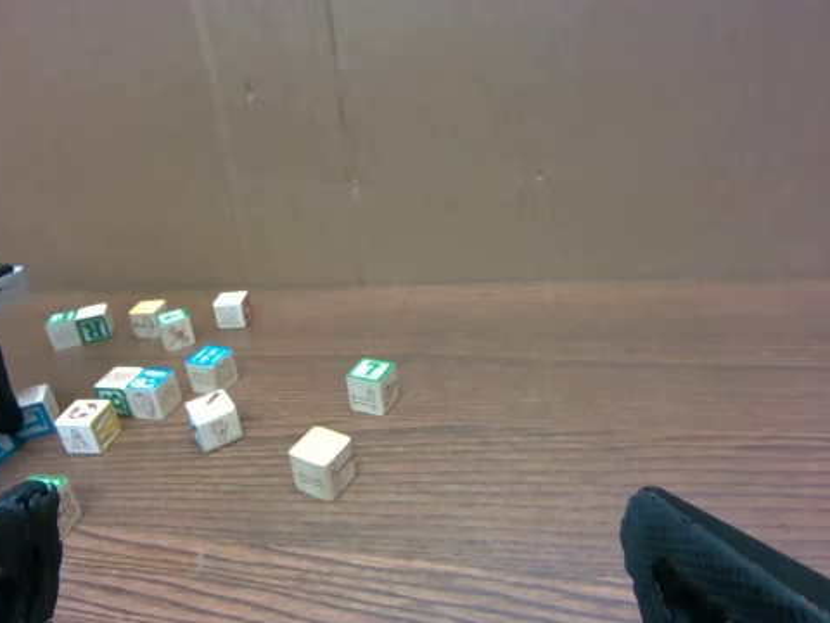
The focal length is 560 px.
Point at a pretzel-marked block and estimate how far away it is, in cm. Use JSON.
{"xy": [87, 423], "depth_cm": 41.1}
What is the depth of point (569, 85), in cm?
51.5
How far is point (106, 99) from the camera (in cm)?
63.6
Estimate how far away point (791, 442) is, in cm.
34.8
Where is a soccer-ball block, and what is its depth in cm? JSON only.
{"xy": [151, 390], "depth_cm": 44.3}
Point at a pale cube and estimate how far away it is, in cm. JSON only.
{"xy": [320, 456], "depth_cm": 34.5}
